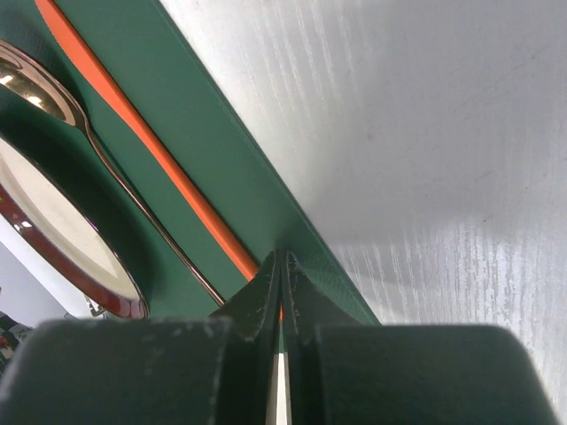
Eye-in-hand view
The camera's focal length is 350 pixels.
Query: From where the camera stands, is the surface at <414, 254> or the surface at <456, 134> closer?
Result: That's the surface at <456, 134>.
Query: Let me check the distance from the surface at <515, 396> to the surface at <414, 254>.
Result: I'd say 89 mm.
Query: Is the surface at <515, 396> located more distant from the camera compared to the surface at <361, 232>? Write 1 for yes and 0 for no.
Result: 0
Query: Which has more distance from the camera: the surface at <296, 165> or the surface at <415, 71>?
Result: That's the surface at <296, 165>.
